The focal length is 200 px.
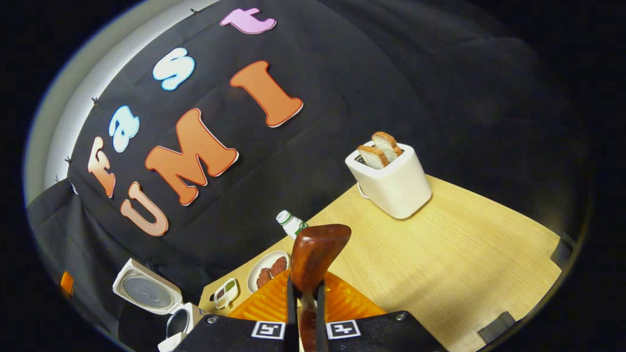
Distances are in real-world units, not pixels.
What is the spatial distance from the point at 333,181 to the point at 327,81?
46.7 cm

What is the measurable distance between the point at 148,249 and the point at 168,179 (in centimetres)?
55.0

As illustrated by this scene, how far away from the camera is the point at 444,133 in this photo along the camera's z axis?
72.8 centimetres

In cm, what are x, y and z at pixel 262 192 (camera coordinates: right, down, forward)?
(-20.3, 7.3, 75.4)

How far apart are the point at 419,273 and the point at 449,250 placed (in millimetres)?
81

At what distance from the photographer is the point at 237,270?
0.757 metres

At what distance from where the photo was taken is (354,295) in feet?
0.302

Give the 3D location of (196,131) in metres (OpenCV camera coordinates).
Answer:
(-0.450, -0.205, 0.625)

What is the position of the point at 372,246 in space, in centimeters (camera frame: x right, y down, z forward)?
(15.3, 19.8, 43.5)

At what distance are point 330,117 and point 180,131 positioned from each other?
1.971 feet

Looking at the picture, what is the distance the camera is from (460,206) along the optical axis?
341mm

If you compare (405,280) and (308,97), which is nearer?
(405,280)

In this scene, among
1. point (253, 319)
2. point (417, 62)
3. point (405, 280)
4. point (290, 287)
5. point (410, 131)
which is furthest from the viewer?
point (410, 131)

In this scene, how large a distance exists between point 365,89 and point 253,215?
76.8 cm

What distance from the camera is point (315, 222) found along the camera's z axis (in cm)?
71.2

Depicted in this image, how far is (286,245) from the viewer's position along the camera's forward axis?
2.279 feet

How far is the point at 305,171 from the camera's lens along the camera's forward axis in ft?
2.501

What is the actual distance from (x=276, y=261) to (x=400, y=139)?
0.768m

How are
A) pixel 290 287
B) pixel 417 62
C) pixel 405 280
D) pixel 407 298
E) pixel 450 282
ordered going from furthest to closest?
pixel 417 62 → pixel 405 280 → pixel 407 298 → pixel 450 282 → pixel 290 287

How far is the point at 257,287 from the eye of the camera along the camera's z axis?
53.2 cm

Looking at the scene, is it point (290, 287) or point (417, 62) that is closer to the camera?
point (290, 287)

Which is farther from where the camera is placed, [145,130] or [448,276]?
[145,130]

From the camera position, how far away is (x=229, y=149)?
0.677m
